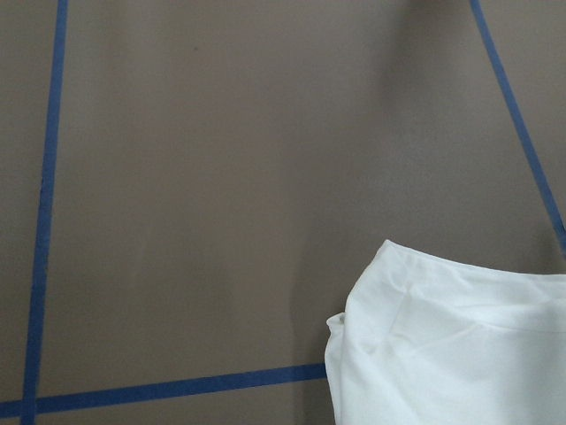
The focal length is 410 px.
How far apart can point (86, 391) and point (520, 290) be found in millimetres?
314

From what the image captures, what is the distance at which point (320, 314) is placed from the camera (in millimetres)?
293

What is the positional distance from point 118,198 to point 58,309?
8.9cm

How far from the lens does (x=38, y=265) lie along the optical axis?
0.295 m

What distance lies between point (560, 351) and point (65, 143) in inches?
15.91

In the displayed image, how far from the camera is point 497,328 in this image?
0.294 m

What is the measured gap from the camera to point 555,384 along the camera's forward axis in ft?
0.926

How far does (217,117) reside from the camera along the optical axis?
34.6 cm

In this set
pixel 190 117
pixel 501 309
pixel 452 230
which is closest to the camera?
pixel 501 309

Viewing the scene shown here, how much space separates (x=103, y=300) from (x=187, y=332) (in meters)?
0.063

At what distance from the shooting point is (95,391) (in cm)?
26.9

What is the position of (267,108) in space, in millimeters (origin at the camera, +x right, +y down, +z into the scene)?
(-14, -91, 351)

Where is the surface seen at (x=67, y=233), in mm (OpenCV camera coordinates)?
(-160, 14, 304)

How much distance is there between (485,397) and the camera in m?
0.275

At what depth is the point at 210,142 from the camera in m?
0.337

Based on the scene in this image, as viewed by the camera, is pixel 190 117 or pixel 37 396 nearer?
pixel 37 396

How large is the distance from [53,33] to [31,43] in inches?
0.83

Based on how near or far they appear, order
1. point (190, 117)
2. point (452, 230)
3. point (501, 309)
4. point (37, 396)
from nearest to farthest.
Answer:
point (37, 396)
point (501, 309)
point (452, 230)
point (190, 117)

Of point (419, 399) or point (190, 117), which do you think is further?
point (190, 117)

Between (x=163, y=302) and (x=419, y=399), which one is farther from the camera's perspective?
(x=163, y=302)

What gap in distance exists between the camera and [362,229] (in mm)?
318

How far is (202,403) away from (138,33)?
315 mm

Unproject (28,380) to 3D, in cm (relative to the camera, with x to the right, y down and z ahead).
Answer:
(-16.7, 10.9, 26.9)
